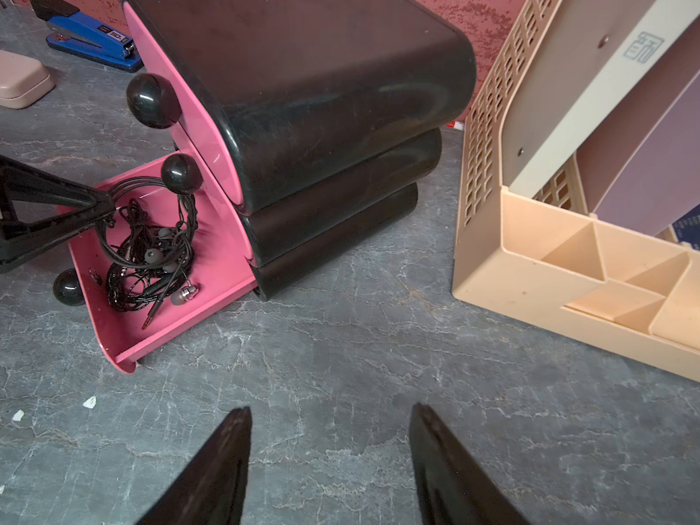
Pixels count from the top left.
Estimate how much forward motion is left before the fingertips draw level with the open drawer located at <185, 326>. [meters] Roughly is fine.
The open drawer located at <185, 326> lies ahead of the gripper tips, along the gripper axis, by 0.13m.

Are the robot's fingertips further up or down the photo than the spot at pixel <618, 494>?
The robot's fingertips are further up in the photo.

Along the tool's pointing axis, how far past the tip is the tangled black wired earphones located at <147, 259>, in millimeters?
For the fingertips to be even with the tangled black wired earphones located at <147, 259>, the arm must advance 172mm.

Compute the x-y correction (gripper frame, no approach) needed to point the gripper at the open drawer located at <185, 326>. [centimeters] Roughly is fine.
The sideways and vertical offset from the gripper's axis to the open drawer located at <185, 326> is 12cm to the left and 7cm down.

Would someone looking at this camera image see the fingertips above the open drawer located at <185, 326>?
No.

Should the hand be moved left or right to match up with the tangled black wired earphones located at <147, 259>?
In this image, the tangled black wired earphones located at <147, 259> sits on the gripper's left.

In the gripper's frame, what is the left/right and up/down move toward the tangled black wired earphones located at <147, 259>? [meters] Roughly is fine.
In the gripper frame, pointing the fingers straight at the tangled black wired earphones located at <147, 259> calls for a shift of 0.16m to the left and 0.03m down.

